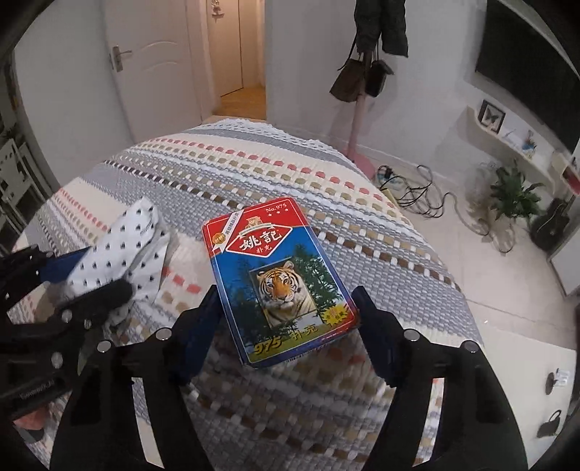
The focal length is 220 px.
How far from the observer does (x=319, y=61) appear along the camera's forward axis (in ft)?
3.693

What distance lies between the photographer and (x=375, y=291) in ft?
0.420

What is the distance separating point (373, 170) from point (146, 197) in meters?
1.440

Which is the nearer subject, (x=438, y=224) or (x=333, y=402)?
(x=333, y=402)

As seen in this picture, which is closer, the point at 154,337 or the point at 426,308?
the point at 154,337

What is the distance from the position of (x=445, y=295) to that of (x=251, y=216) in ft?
0.459

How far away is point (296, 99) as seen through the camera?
4.642ft

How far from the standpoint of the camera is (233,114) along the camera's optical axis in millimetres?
2043

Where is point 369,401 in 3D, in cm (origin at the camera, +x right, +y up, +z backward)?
(4.3, -9.0, -9.0)

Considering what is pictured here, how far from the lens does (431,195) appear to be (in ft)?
4.238

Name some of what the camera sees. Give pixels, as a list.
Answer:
- potted plant (514, 191)

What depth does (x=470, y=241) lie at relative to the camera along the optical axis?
3.510ft

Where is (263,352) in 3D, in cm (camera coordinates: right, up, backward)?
(-1.1, -4.9, -8.5)

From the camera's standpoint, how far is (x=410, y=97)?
1.056 meters

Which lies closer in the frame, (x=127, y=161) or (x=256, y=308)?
(x=256, y=308)

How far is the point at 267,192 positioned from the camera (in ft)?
0.568

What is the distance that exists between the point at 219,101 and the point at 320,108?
1.430 m
